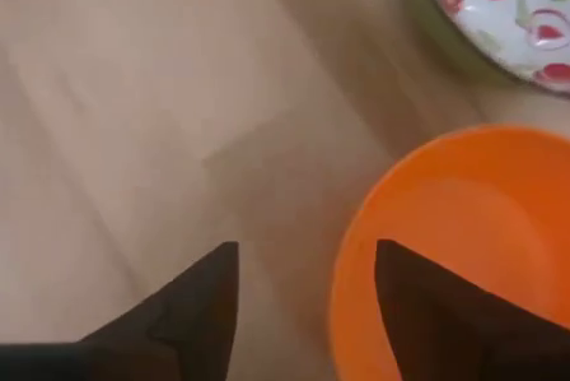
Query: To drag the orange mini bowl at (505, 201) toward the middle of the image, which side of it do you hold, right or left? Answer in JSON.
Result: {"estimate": "left"}
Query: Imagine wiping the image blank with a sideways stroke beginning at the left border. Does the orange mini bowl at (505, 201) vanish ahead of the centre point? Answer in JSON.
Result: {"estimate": "no"}
